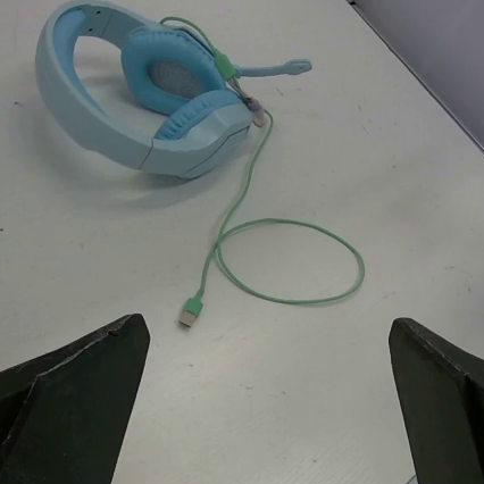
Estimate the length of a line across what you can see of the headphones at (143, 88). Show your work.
Real size ≈ 19.7 cm
Edge pixels: (37, 54), (250, 124)
Apparent size = √((250 - 37)² + (124 - 54)²) = 224 px
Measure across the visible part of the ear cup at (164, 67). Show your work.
Real size ≈ 9.3 cm
Edge pixels: (129, 84), (205, 49)
Apparent size = √((205 - 129)² + (84 - 49)²) = 84 px
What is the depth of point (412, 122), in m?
0.681
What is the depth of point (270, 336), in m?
0.437
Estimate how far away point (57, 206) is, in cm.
42.2
